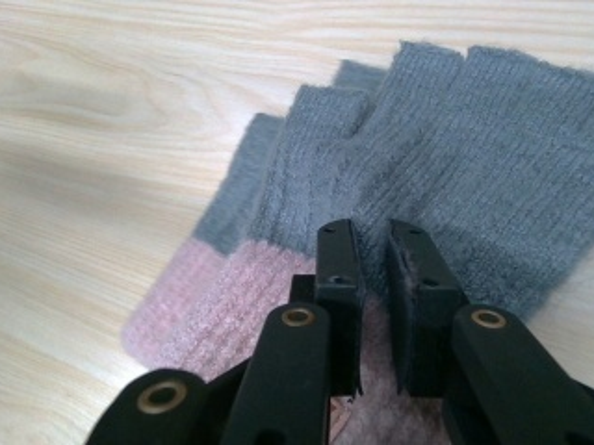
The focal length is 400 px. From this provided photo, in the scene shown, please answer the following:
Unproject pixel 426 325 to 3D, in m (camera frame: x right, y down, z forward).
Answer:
(0.022, 0.018, 0.068)

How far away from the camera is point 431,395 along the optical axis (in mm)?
71

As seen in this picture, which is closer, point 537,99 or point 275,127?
point 537,99

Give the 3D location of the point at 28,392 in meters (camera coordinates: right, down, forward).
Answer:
(-0.125, 0.079, 0.198)

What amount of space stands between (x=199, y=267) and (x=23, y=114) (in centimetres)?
17.6

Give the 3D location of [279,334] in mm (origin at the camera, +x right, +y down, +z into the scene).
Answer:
(-3, 17, 63)

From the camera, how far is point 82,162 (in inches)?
8.97

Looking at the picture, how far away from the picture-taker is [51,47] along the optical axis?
26.5cm

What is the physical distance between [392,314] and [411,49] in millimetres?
89

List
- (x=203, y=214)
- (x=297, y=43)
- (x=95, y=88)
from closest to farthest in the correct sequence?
(x=203, y=214)
(x=297, y=43)
(x=95, y=88)

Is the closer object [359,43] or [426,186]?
[426,186]

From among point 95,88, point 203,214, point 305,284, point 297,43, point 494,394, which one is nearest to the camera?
point 494,394

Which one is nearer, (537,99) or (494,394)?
(494,394)

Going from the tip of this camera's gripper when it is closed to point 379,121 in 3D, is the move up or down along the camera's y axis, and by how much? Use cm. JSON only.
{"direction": "up", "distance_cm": 3.5}

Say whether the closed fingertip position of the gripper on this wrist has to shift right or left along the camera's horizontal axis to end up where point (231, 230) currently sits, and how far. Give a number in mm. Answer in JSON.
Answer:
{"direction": "left", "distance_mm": 44}

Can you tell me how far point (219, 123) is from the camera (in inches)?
8.04

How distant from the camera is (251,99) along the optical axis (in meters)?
0.202

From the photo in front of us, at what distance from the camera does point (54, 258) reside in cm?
21.5

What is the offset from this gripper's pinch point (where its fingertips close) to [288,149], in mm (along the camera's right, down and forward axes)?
(-20, -28, 7)

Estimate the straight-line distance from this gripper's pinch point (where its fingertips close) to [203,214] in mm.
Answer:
87

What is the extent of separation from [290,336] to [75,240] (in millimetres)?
189

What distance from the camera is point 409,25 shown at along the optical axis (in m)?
0.184

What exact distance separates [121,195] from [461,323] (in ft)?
0.627

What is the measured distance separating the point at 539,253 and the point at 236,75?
0.561 feet

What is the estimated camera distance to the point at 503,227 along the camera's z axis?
8.8 centimetres

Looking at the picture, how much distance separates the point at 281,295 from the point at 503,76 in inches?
3.24

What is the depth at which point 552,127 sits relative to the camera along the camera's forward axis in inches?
3.62
